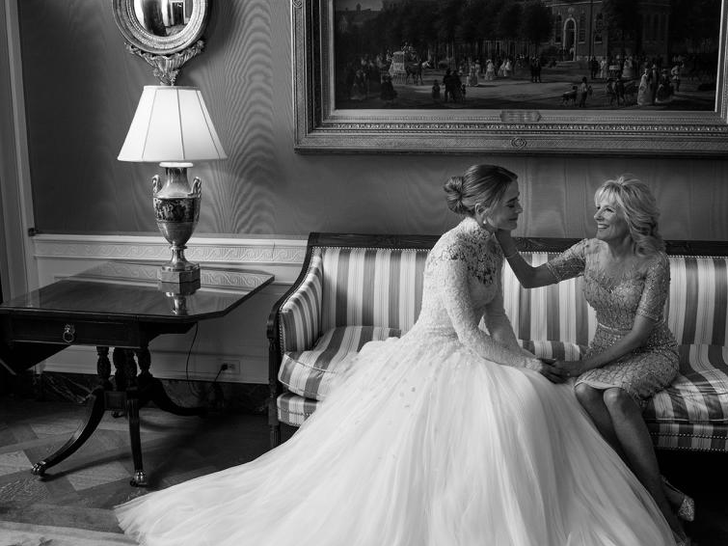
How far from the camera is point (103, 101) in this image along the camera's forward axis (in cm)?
439

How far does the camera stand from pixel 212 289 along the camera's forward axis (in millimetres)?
3921

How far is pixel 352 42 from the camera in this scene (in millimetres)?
4075

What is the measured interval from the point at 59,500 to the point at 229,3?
2.30m

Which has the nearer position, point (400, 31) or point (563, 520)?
point (563, 520)

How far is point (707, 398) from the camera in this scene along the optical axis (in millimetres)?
3159

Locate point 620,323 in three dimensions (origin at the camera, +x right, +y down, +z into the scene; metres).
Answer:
(0.97, 0.19, 3.31)

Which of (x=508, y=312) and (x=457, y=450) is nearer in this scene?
(x=457, y=450)

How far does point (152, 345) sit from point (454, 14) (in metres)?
2.22

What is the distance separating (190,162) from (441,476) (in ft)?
6.08

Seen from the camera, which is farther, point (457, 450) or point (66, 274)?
point (66, 274)

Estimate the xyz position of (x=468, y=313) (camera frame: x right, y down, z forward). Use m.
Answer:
(0.36, 0.14, 3.05)

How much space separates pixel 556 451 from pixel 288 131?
211 cm

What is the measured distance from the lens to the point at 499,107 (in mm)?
3982

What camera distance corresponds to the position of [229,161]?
14.2 feet

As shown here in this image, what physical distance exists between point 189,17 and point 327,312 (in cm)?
152

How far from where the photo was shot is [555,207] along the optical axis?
13.3 ft

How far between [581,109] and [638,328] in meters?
1.19

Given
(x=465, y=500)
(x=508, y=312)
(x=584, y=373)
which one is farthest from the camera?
(x=508, y=312)

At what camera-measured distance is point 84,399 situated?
15.4 feet

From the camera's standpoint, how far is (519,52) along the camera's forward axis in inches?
155

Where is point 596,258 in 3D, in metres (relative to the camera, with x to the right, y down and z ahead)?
(0.89, -0.06, 3.36)

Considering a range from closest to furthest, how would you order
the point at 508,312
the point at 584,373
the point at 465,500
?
the point at 465,500
the point at 584,373
the point at 508,312
